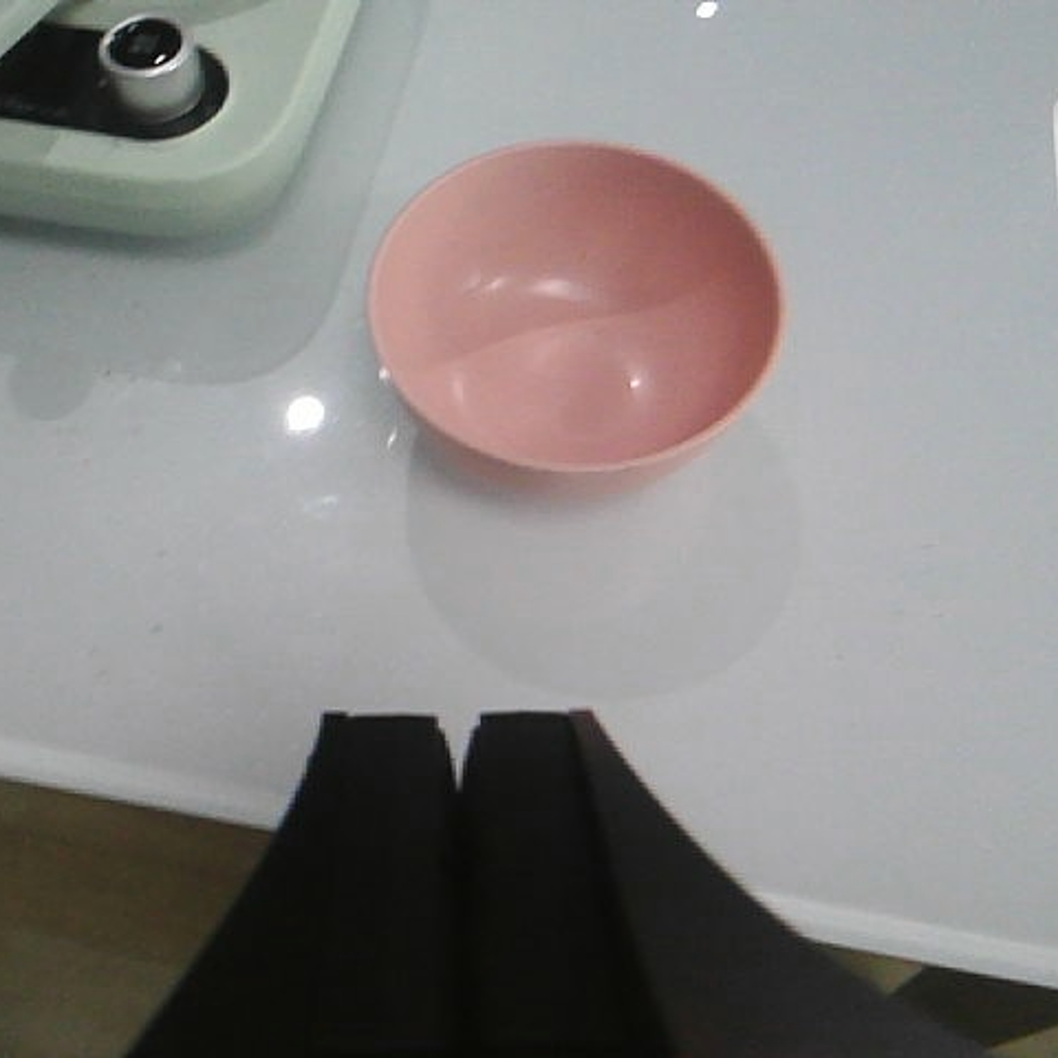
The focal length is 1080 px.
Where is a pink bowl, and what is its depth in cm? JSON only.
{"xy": [574, 303], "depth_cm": 40.8}
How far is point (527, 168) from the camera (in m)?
0.391
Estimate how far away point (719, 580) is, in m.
0.369
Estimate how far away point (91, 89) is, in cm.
39.5
